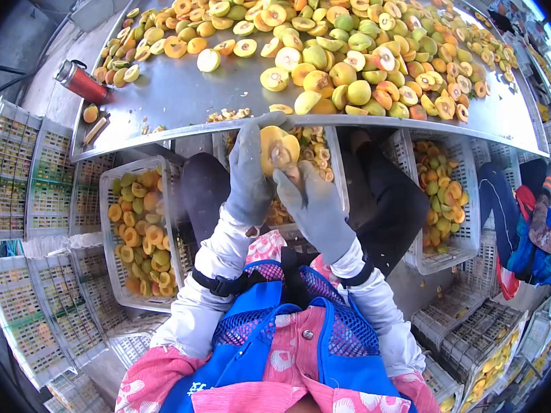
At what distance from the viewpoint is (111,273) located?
610mm

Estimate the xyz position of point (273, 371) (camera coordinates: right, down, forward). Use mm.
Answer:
(-2, 169, 168)

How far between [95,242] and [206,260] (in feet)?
3.882

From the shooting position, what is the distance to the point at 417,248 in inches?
21.98

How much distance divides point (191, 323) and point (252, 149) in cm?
25.3

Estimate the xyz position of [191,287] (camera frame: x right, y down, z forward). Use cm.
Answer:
(-13.3, 12.9, 30.2)

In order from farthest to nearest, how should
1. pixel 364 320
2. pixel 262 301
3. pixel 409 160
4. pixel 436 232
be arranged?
pixel 436 232, pixel 409 160, pixel 262 301, pixel 364 320

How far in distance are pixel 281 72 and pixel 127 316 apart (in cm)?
137.8

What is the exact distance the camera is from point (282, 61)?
16.61 inches

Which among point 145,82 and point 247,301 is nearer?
point 247,301

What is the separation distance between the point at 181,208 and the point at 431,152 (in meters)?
0.999

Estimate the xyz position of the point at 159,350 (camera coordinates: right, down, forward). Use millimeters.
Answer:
(-145, 183, 189)

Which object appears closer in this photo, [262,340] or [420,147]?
[262,340]

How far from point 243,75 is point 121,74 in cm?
44.4

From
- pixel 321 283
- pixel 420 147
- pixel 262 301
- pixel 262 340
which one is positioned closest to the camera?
pixel 262 340

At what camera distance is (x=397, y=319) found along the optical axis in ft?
0.886

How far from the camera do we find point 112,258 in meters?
0.628

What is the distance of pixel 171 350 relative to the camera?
19.4 centimetres

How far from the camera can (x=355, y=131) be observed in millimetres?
721

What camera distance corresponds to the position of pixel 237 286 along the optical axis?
333mm

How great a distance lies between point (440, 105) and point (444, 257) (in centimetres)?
54.5

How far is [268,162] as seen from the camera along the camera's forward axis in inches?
10.83
